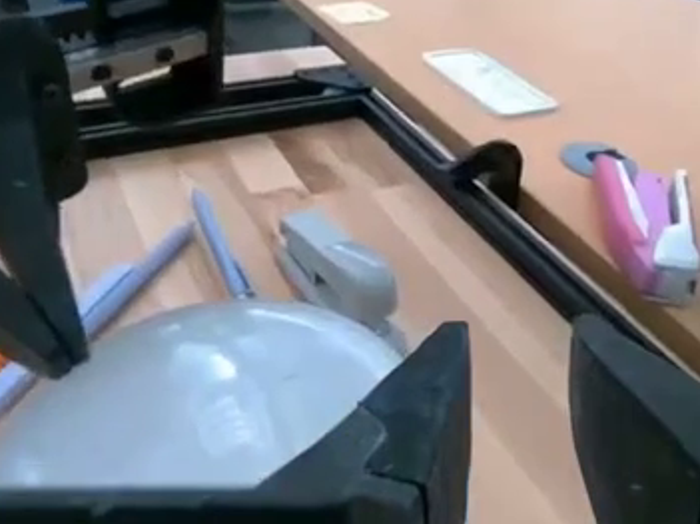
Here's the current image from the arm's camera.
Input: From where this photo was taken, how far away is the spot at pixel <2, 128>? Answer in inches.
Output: 6.2
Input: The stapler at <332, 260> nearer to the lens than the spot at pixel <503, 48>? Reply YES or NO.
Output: YES
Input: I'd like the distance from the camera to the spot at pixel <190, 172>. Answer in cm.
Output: 54.3
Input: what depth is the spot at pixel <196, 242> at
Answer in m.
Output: 0.475
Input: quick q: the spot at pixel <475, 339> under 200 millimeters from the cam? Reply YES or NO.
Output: NO
